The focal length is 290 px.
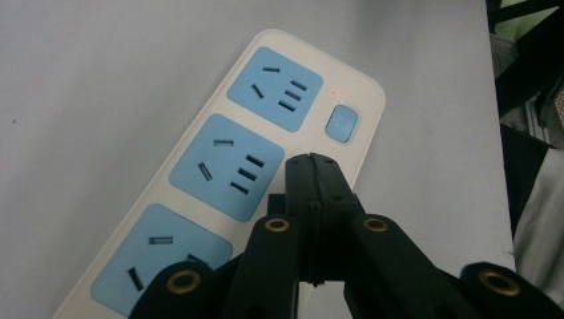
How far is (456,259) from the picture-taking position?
0.15 meters

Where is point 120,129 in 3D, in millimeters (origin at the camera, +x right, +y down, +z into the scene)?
(-78, -15, 138)

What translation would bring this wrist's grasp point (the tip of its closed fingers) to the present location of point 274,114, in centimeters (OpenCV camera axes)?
(-1.3, -2.6, 0.9)

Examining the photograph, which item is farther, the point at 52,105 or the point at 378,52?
the point at 378,52

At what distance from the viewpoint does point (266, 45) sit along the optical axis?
135 mm

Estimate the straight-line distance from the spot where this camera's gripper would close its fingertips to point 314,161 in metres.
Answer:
0.02

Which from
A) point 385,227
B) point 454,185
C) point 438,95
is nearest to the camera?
point 385,227

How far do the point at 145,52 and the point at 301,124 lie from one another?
0.320 ft

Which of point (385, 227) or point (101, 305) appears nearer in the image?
point (385, 227)

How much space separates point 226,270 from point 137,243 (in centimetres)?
5.0

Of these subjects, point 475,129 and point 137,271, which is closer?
point 137,271

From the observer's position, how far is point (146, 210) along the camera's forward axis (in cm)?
10.1

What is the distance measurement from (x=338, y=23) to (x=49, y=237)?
193 mm

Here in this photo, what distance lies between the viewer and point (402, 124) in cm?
17.0

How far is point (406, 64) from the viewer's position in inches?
7.35

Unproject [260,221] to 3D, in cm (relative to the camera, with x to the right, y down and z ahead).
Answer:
(-0.5, 1.5, 7.0)

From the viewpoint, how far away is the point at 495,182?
0.17 m

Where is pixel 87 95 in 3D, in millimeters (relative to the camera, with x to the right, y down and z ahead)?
(-96, -32, 141)

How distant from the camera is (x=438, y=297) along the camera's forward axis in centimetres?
4.8

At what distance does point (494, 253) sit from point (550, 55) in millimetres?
330

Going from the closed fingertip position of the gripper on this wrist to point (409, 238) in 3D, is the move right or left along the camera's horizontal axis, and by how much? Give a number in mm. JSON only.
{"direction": "right", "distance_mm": 19}

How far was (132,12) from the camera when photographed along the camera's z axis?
0.531 ft

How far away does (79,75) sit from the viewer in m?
0.14

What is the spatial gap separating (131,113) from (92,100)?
0.02 meters

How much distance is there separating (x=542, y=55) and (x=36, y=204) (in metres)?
0.50

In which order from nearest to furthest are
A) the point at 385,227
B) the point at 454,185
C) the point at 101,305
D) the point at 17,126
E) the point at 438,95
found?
1. the point at 385,227
2. the point at 101,305
3. the point at 17,126
4. the point at 454,185
5. the point at 438,95

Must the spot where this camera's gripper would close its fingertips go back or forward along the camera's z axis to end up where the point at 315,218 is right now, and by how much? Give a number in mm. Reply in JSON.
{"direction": "back", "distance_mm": 38}
